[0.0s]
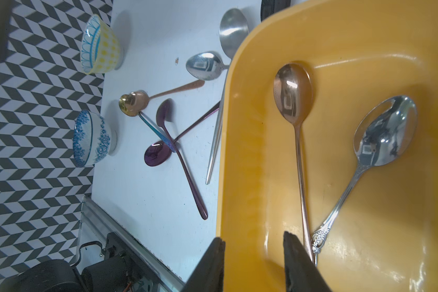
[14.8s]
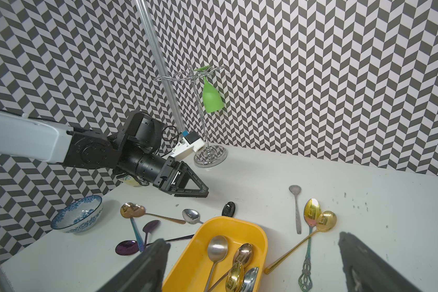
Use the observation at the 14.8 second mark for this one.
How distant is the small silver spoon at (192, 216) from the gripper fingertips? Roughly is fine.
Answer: approx. 44 cm
